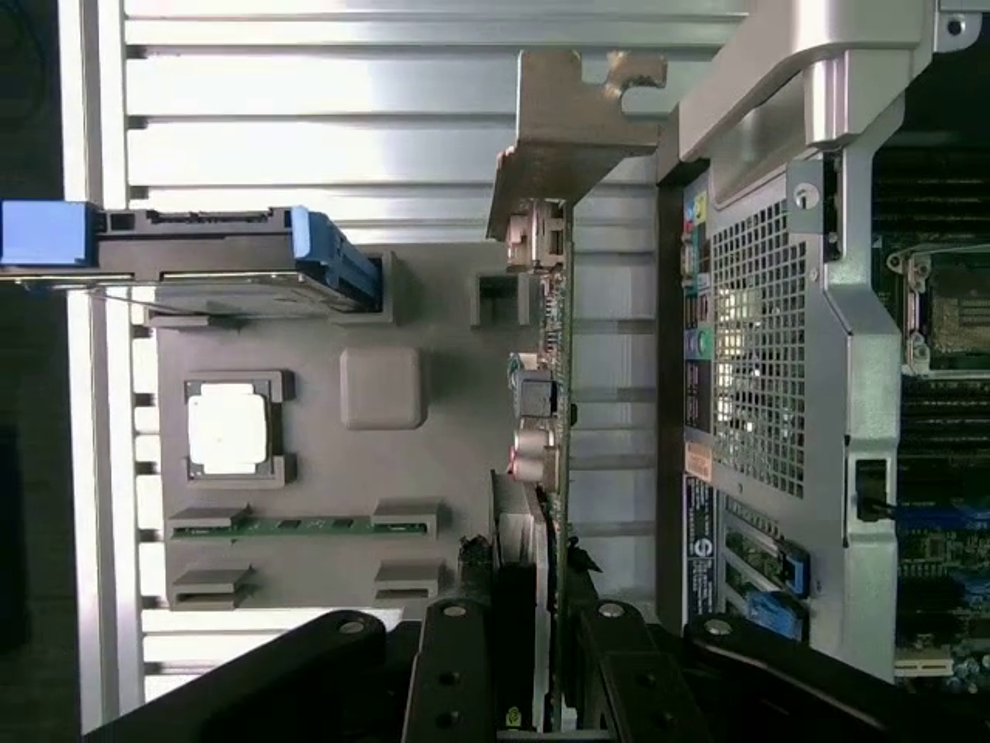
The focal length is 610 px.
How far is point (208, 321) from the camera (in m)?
0.309
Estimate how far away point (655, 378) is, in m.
0.344
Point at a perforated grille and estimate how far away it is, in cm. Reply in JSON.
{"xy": [758, 270], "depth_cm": 25.0}
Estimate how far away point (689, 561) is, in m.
0.345
